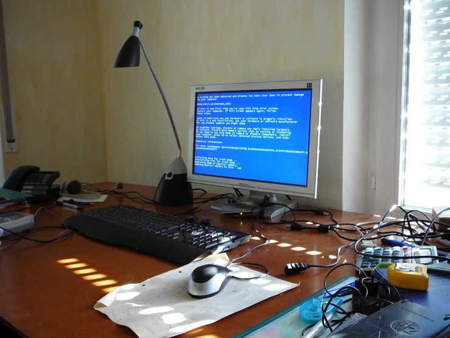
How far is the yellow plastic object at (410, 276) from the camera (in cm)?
71.2
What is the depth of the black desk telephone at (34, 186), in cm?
171.3
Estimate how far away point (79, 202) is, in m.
1.643
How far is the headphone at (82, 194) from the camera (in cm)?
179.3
